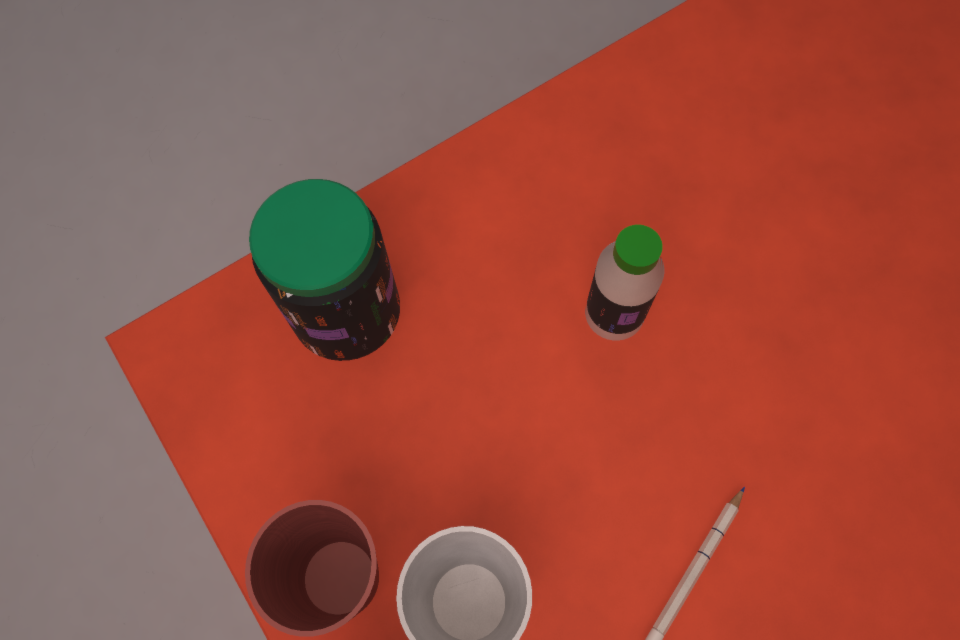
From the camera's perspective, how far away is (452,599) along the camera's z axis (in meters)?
0.571

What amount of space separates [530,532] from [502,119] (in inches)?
13.51

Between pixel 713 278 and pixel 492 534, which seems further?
pixel 713 278

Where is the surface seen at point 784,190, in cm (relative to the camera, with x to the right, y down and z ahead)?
(24.8, -10.6, 68.3)

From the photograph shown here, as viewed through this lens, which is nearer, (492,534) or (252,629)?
(492,534)

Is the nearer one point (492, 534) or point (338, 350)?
point (492, 534)

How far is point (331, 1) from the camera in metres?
1.528

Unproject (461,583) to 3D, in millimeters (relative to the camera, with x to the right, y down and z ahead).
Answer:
(-13, 181, 575)

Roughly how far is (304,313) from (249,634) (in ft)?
2.519

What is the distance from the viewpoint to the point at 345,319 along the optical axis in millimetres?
559

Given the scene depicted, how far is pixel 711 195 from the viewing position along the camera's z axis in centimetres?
68.3

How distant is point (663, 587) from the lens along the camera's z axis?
575mm

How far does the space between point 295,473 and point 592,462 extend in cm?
21.5

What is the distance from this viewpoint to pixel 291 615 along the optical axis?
1.678 ft

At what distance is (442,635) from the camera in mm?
546

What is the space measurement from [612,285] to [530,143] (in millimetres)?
195

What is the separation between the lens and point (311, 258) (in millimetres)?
518
